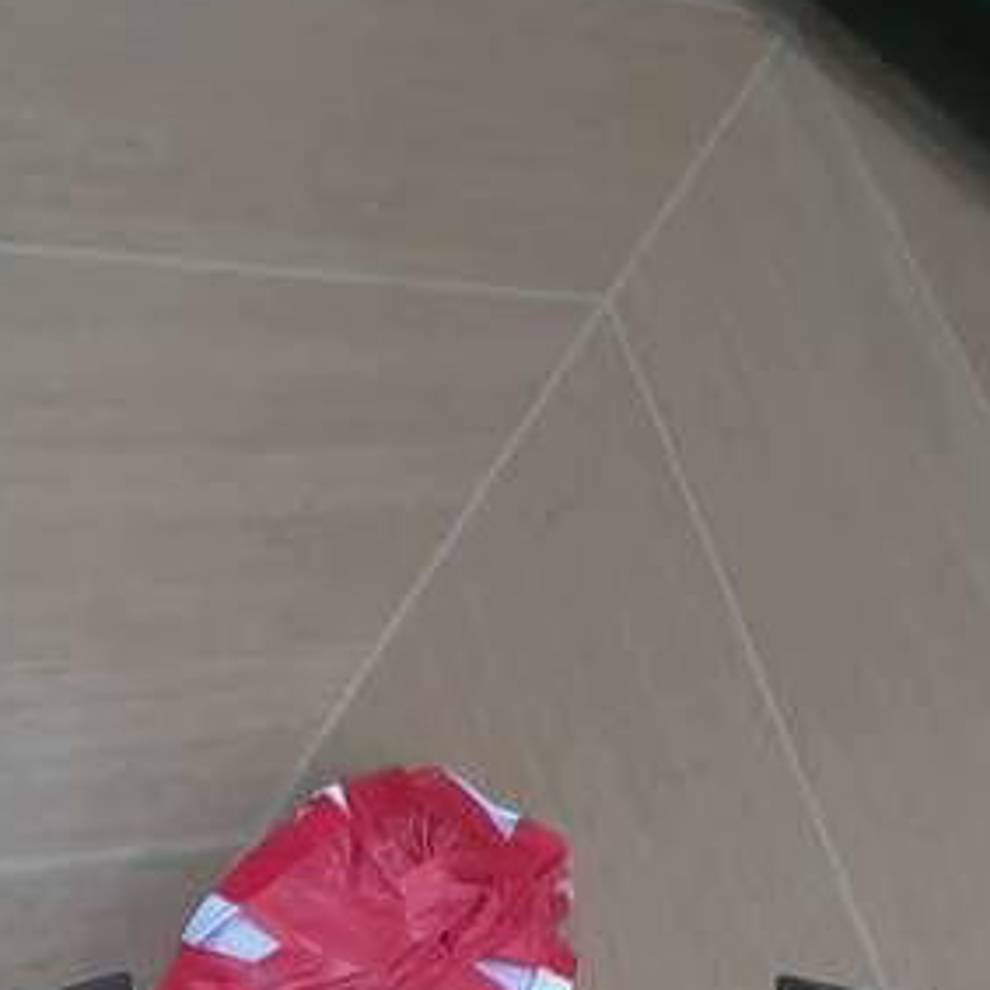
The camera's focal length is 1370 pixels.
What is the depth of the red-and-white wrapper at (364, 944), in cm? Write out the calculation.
Physical size ≈ 6.7 cm
Edge pixels: (176, 944), (571, 944)
Apparent size = 571 - 176 = 395 px
Depth = focal length × physical size / apparent size = 1370 × 6.7 / 395 = 23.2 cm
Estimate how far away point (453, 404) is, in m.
0.340
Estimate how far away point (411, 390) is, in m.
0.336
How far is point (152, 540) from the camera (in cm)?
28.6
